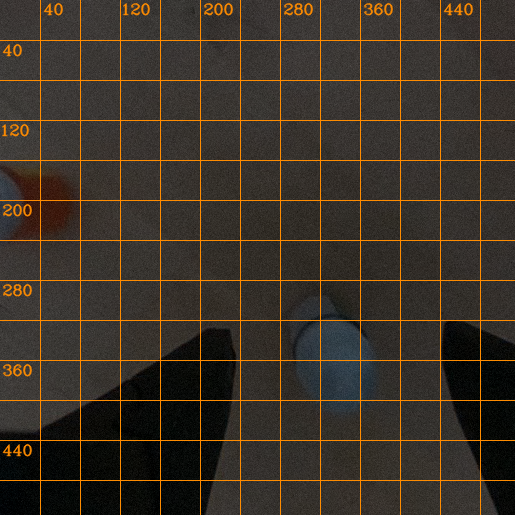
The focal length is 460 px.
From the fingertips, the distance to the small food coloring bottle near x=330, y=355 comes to 1.7 centimeters.
